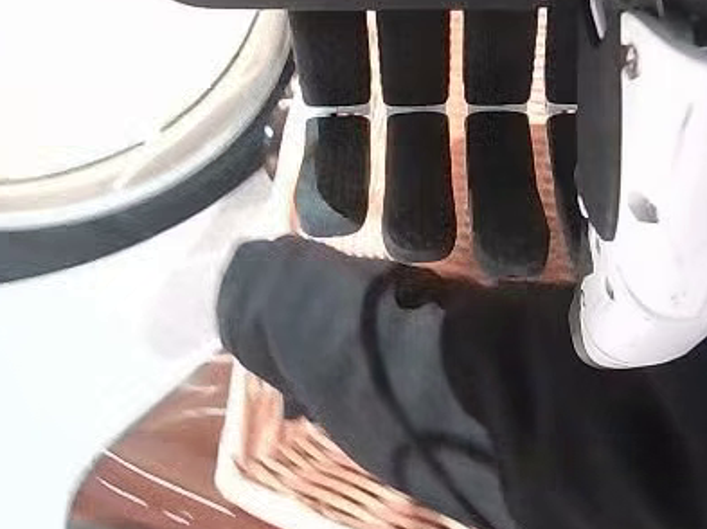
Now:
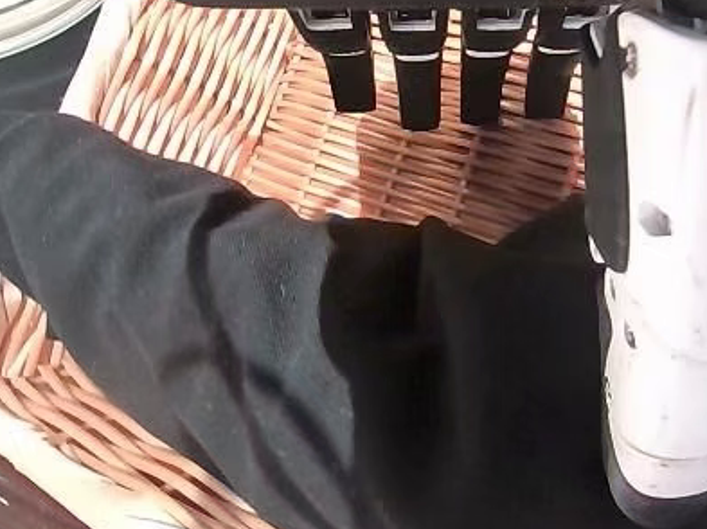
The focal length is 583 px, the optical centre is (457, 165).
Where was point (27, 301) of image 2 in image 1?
[266, 389]
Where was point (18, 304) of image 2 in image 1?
[259, 393]
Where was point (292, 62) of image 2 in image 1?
hidden
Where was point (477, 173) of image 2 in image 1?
hidden
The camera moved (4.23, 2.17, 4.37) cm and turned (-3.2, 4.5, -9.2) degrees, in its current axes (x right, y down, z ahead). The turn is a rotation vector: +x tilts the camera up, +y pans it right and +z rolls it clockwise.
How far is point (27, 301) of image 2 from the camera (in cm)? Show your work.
In image 1: (266, 389)
Lens distortion: small
Without the rotation = (266, 389) rotated by (3.2, -4.5, 9.2) degrees = (186, 322)
Shift in x = 186 − 27 = 159 px
Pixels from centre = 186 − 457 = -271 px
Depth = (focal length × move right − pixels from centre × move ahead) / shift = (583 × 4.23 − (-271) × 4.37) / 159 = (2466.09 − (-1184.27)) / 159 = 3650.36 / 159 = 23.0 cm
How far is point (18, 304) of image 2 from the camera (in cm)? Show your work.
In image 1: (259, 393)
Lens distortion: small
Without the rotation = (259, 393) rotated by (3.2, -4.5, 9.2) degrees = (179, 325)
Shift in x = 179 − 18 = 161 px
Pixels from centre = 179 − 457 = -278 px
Depth = (focal length × move right − pixels from centre × move ahead) / shift = (583 × 4.23 − (-278) × 4.37) / 161 = (2466.09 − (-1214.86)) / 161 = 3680.95 / 161 = 22.9 cm
